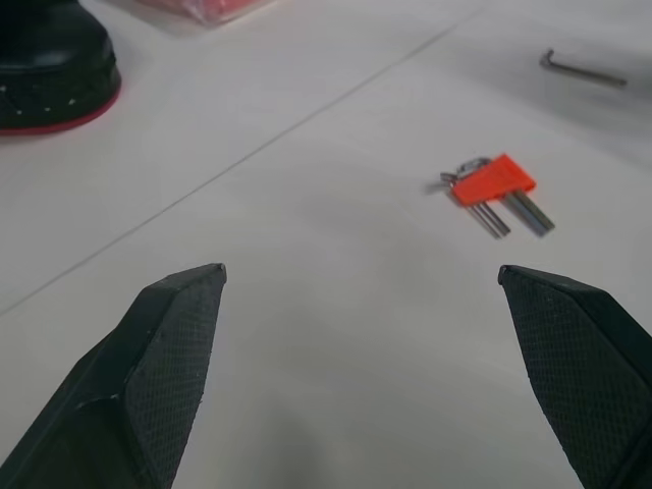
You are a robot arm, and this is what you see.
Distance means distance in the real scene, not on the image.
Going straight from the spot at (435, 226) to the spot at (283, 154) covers 113 mm.
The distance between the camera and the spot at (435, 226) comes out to 231 mm.
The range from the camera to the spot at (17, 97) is 272 mm.
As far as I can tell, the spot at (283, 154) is 272 mm from the camera.
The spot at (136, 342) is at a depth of 63 mm.
